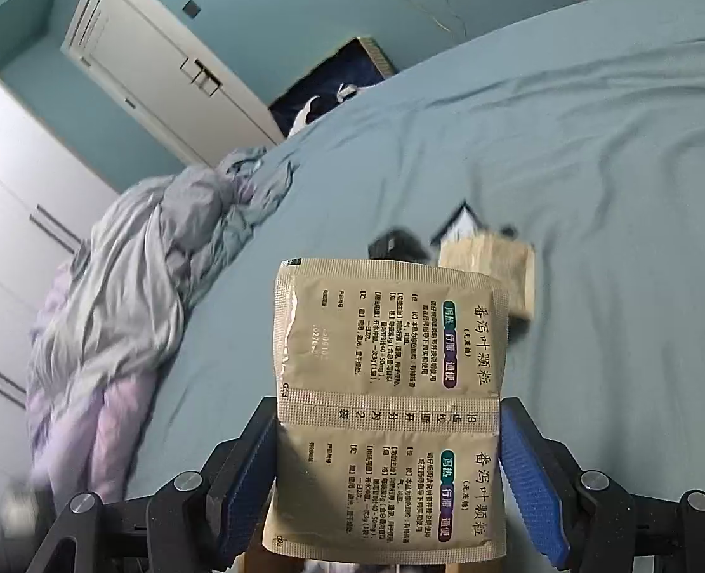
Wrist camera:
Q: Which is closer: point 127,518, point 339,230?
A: Point 127,518.
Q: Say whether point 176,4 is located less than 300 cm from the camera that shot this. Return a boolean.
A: True
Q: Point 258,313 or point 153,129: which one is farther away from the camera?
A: Point 153,129.
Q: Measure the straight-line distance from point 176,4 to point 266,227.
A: Around 183.2 cm.
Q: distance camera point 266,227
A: Around 76.2 cm.
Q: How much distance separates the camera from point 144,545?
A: Around 6.2 cm.
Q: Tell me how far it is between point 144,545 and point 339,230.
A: Around 50.9 cm.
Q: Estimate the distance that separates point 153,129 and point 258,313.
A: Around 253.4 cm.
